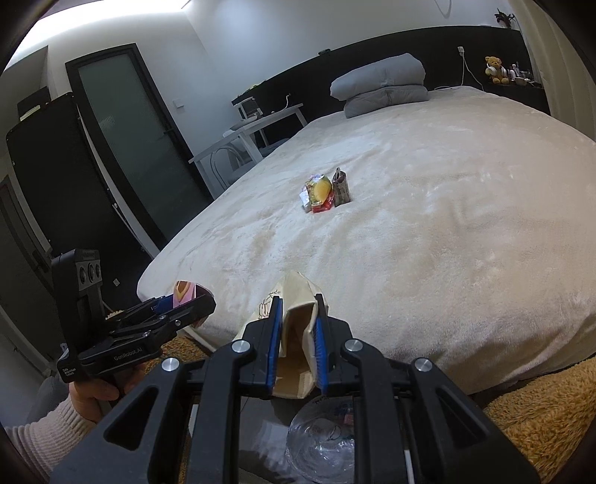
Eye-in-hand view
1. How far does the spot at pixel (301, 319) lie from the point of view of this shot? [centimetres] Leave out the unit.
11.0
2. How far is the spot at pixel (373, 185) located from the spot at pixel (232, 89)? [centimetres] Leave out the unit.
236.8
3. From the camera's point of view, which is nearer: the spot at pixel (406, 313) or the spot at pixel (232, 89)?
spot at pixel (406, 313)
4. Which is closest to the camera between the spot at pixel (460, 183) and the spot at pixel (359, 86)?
spot at pixel (460, 183)
5. So how far away from us is the spot at pixel (165, 84) in this picture? [centimetres] Leave out the unit.
133.5
6. How far off is the spot at pixel (373, 185) from whoever took this picture? [centimetres] Leave out the unit.
39.8
7. How long would a straight line from the spot at pixel (301, 319) to the spot at pixel (460, 183) be? [centimetres] Leave out the unit.
34.6
8. Give the 3D distance separating the spot at pixel (406, 313) and the spot at pixel (165, 84). [centimetres] Leave out the unit.
219.7
